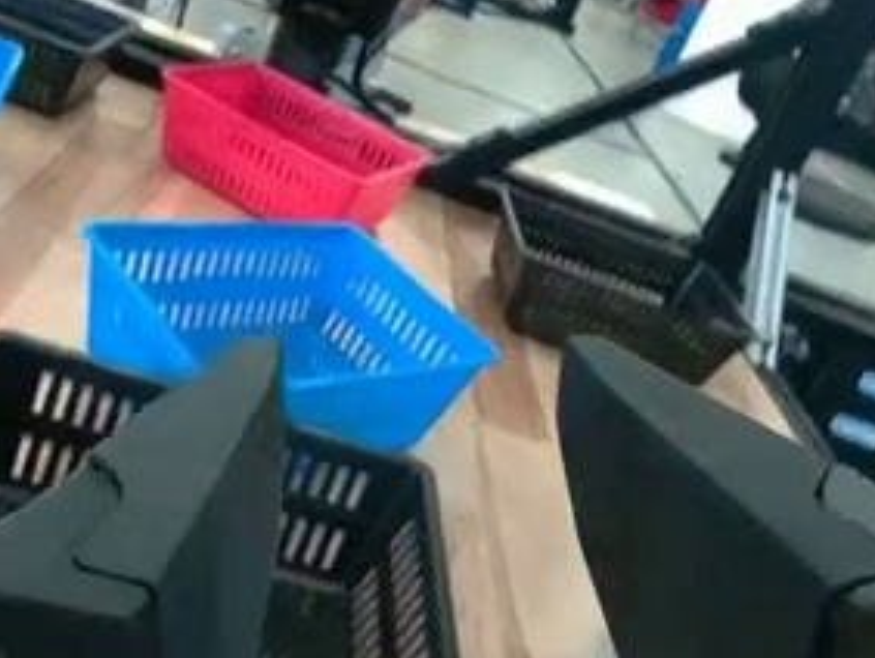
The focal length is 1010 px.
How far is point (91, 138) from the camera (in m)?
0.64
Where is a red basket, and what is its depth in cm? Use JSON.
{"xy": [290, 156], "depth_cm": 59.4}
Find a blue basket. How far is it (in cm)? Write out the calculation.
Location: (193, 283)
Opposite edges: (92, 251), (476, 371)
Size in the image = sqrt((476 - 92)**2 + (371 - 251)**2) = 402 px
Real size ~ 16.7 cm
Distance from the camera = focal length * real size / size in the image = 1010 * 16.7 / 402 = 42.0 cm
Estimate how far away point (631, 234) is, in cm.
79.9
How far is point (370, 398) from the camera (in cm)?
39.9
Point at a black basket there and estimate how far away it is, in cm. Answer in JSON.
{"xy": [600, 293], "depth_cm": 59.8}
